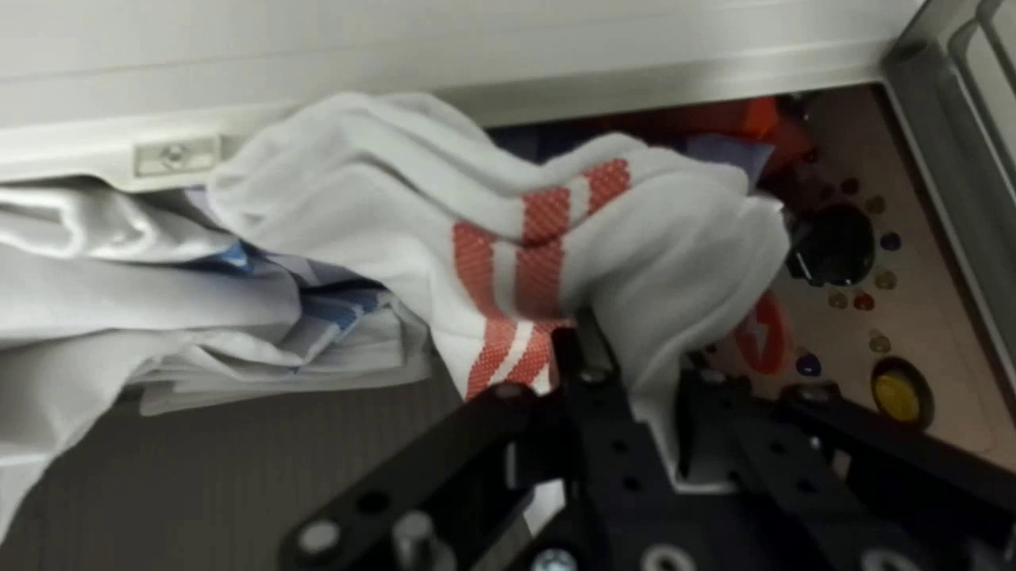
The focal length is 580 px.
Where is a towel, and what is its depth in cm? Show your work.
Location: (625, 231)
Opposite edges: (223, 164), (735, 324)
Size in the image = √((735 - 223)² + (324 - 164)²) = 536 px
Actual size ≈ 13.4 cm
Depth = focal length · actual size / size in the image = 580 · 13.4 / 536 = 14.5 cm
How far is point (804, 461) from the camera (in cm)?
9.6
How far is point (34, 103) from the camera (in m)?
0.134
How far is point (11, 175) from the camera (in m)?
0.140
